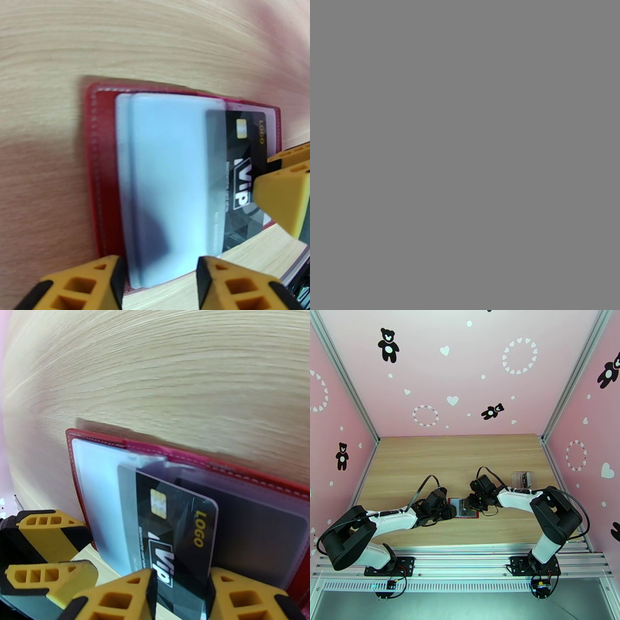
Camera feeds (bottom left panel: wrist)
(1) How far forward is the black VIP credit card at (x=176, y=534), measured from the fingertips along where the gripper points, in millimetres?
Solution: 6
